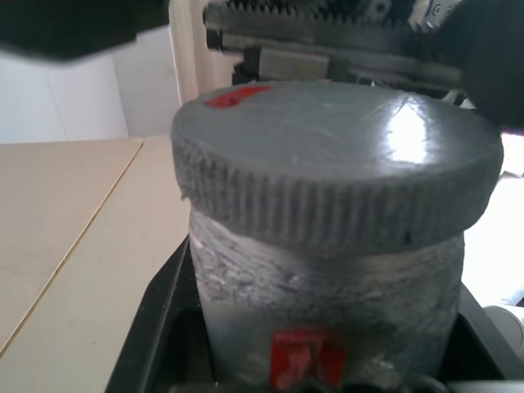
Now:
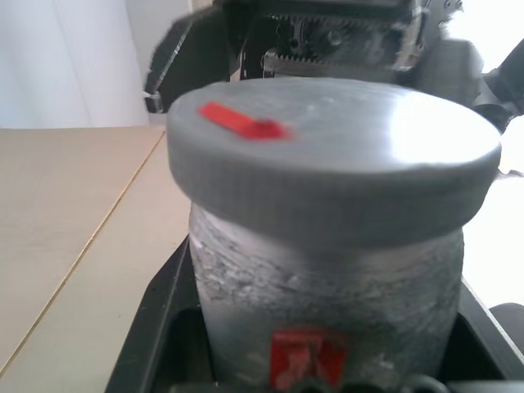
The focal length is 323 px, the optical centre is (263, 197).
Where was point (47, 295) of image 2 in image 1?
[13, 322]
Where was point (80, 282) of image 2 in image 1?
[51, 306]
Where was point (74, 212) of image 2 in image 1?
[46, 231]
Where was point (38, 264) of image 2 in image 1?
[4, 289]
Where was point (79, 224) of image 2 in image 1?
[51, 244]
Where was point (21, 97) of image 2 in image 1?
out of view
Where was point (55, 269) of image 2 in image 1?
[23, 294]
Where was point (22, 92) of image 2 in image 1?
out of view
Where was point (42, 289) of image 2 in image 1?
[9, 316]
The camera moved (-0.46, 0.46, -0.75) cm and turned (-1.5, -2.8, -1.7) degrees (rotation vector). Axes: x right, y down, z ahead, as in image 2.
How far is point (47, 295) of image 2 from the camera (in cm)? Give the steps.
In image 1: (13, 322)
Lens distortion: too large to triangulate
Estimated depth ≈ 30.4 cm
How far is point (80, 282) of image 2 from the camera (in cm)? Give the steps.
In image 1: (51, 306)
Lens distortion: small
Corrected for the turn = (51, 306) rotated by (1.5, 2.8, 1.7) degrees = (72, 288)
Shift in x = 72 − 80 = -8 px, too small to triangulate
Estimated depth ≈ 31.8 cm
